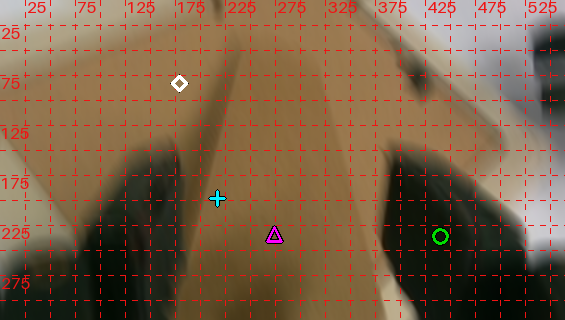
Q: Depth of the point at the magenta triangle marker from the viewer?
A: about 0.137 m
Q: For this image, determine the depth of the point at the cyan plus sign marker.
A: about 0.140 m
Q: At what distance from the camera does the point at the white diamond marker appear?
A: about 0.204 m
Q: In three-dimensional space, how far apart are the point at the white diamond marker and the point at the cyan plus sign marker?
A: about 0.084 m
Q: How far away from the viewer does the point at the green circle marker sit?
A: about 0.085 m
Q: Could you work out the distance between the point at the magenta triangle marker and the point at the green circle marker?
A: about 0.061 m
